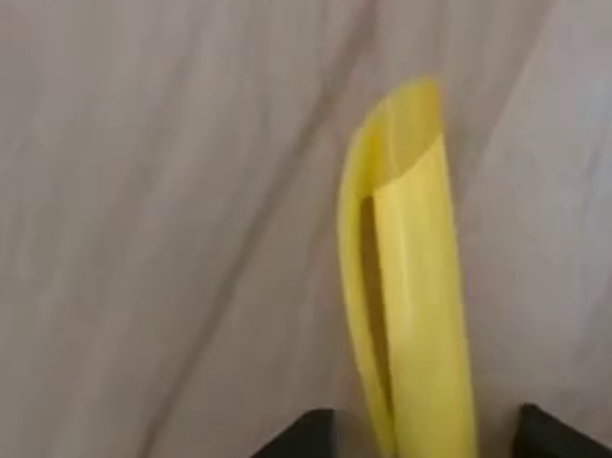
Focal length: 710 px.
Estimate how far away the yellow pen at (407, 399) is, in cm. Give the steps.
Real size ≈ 1.5 cm
Edge pixels: (366, 405), (473, 392)
Size in the image = √((473 - 366)² + (405 - 392)²) = 108 px
Depth = focal length · real size / size in the image = 710 · 1.5 / 108 = 9.9 cm
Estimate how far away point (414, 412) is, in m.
0.094
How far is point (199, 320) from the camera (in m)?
0.109
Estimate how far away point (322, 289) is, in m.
0.107
